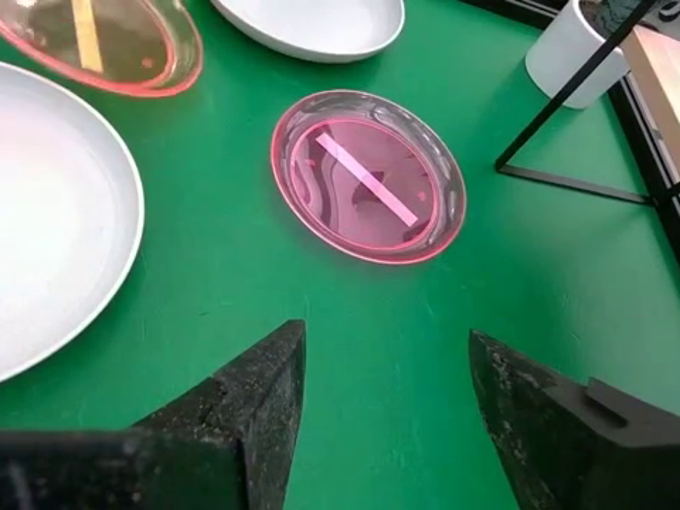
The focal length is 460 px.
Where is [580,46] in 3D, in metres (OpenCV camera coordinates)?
(0.232, -0.202, 0.444)

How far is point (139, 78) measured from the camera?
317 millimetres

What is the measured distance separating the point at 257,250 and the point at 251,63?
0.166m

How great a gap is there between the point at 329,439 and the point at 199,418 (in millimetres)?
208

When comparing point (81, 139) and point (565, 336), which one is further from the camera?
point (565, 336)

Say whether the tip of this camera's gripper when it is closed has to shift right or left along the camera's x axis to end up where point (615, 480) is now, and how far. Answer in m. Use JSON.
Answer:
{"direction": "right", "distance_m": 0.025}

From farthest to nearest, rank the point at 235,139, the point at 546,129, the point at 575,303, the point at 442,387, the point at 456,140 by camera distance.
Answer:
the point at 546,129 > the point at 456,140 > the point at 575,303 > the point at 235,139 > the point at 442,387

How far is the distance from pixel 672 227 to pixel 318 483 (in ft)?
1.386

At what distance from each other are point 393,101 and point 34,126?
0.880 feet

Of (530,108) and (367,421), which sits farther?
(530,108)

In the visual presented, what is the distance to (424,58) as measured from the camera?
443 millimetres

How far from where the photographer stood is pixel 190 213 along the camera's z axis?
287 mm

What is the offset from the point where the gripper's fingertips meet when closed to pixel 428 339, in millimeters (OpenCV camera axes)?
(49, 37, 197)

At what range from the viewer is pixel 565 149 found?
0.457m

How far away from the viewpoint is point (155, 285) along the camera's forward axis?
0.849 ft

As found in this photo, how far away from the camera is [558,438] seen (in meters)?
0.069

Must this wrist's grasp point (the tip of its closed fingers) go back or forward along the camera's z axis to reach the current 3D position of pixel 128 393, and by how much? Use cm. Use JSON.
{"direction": "forward", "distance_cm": 12.1}

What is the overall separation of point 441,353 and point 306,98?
0.211 meters

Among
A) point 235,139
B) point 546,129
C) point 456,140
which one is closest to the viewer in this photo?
point 235,139

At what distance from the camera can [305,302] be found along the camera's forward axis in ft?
0.940

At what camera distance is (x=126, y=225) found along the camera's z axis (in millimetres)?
249

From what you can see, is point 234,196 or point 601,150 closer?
point 234,196

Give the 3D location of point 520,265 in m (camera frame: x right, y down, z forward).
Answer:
(0.143, 0.008, 0.365)

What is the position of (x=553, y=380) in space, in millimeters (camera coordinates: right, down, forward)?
(34, 20, 74)

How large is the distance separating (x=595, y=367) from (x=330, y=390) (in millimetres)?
212

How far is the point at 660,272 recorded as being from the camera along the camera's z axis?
16.63 inches

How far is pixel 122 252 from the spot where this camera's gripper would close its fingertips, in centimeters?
18.3
